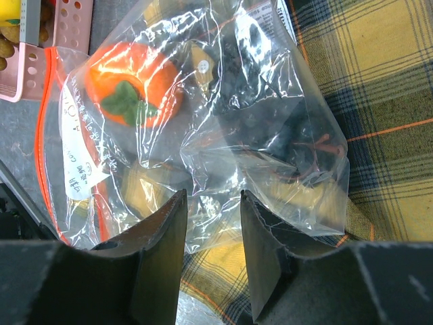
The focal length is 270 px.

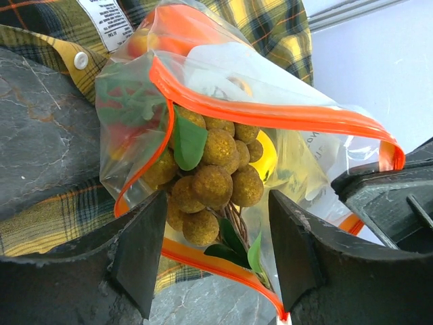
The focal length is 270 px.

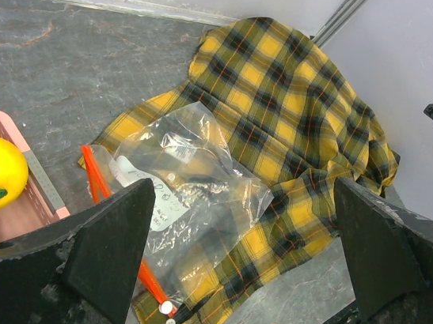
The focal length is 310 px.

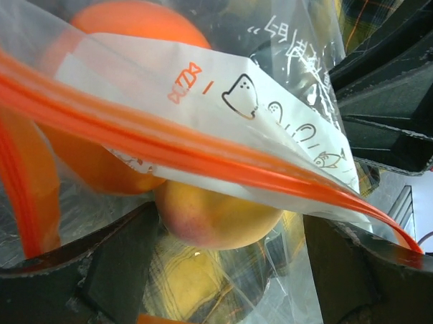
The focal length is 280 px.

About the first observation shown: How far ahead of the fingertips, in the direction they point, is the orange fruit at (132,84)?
About 0.101 meters
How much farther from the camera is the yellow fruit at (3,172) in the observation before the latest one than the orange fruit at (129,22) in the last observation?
0.204 meters
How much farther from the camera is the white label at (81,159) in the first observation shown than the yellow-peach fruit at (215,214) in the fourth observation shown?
0.084 meters
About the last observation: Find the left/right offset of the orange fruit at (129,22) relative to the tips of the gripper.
Left 0.035 meters
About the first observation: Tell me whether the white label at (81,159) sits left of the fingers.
Yes
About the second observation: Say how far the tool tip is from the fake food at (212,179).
About 0.019 meters
